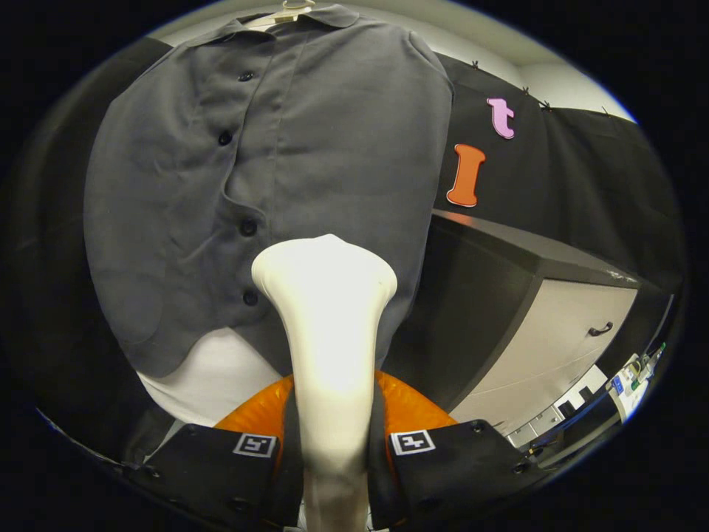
proximity winner point (496, 158) vs the pale garment steamer located at (326, 325): The pale garment steamer located at (326, 325).
proximity winner point (229, 420) vs point (352, 232): Point (229, 420).
point (289, 170) depth value: 21 cm.
est. distance the pale garment steamer located at (326, 325) to point (352, 232): 13 cm.
point (203, 237) camera depth: 21 cm.
estimated 3D distance, point (289, 170) to point (418, 192): 13 cm.
